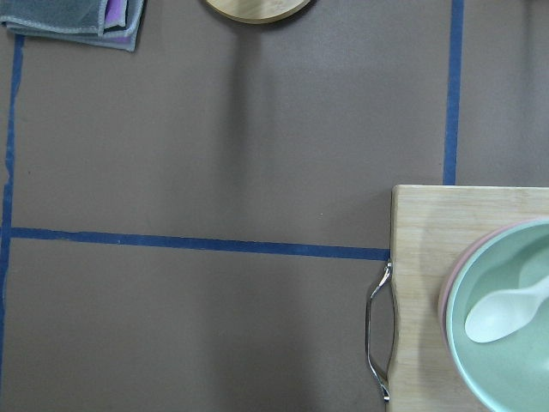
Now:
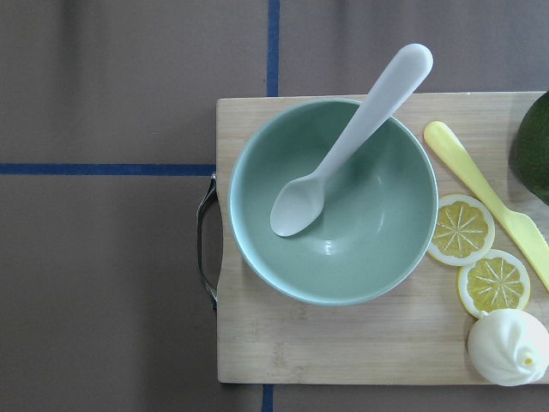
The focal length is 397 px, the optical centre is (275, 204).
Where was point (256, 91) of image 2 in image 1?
[432, 174]
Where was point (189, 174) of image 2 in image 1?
[357, 258]
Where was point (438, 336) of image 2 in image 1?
out of view
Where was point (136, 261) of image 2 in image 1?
[300, 344]
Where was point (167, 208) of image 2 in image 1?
[334, 291]
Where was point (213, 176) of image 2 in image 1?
[386, 263]
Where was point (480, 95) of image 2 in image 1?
out of view
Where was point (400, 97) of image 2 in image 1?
out of view
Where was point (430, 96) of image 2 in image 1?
out of view
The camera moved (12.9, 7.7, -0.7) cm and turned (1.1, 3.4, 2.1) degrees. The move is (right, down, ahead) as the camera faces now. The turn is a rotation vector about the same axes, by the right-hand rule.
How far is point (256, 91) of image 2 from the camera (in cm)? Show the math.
Match in image 1: (432, 174)
Lens distortion: small
With the camera's turn undone = (432, 174) rotated by (-1.1, -3.4, -2.1) degrees = (404, 177)
Shift in x = 404 - 256 = 148 px
Pixels from centre = 404 - 275 = 129 px
Depth = (focal length * move right - pixels from centre * move ahead) / shift = (397 * 12.9 - 129 * (-0.7)) / 148 = (5121.3 - (-90.3)) / 148 = 5211.6 / 148 = 35.2 cm
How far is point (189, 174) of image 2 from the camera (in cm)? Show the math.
Match in image 1: (357, 258)
Lens distortion: small
With the camera's turn undone = (357, 258) rotated by (-1.1, -3.4, -2.1) degrees = (335, 263)
Shift in x = 335 - 189 = 146 px
Pixels from centre = 335 - 275 = 60 px
Depth = (focal length * move right - pixels from centre * move ahead) / shift = (397 * 12.9 - 60 * (-0.7)) / 146 = (5121.3 - (-42)) / 146 = 5163.3 / 146 = 35.4 cm
